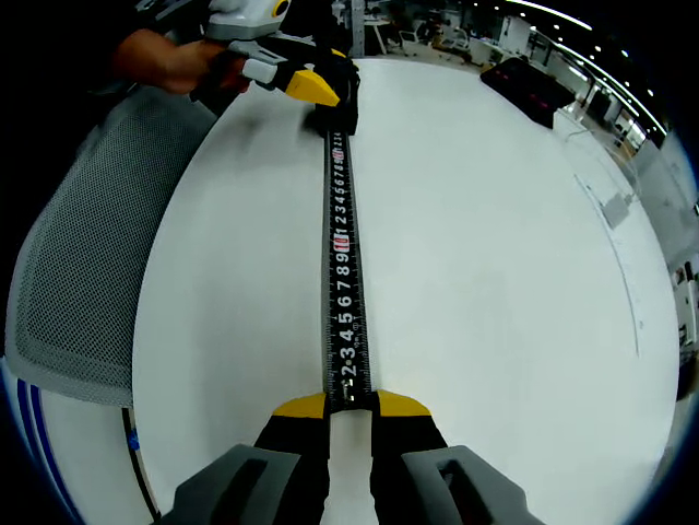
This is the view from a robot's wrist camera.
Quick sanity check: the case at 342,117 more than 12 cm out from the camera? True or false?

True.

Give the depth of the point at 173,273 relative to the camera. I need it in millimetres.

Approx. 160 mm.

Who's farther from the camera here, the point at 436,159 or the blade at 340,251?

The point at 436,159.

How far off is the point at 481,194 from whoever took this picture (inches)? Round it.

Approx. 7 in.

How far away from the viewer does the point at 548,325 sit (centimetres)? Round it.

Approx. 13 cm.

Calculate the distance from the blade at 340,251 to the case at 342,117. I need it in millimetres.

Approx. 155 mm.

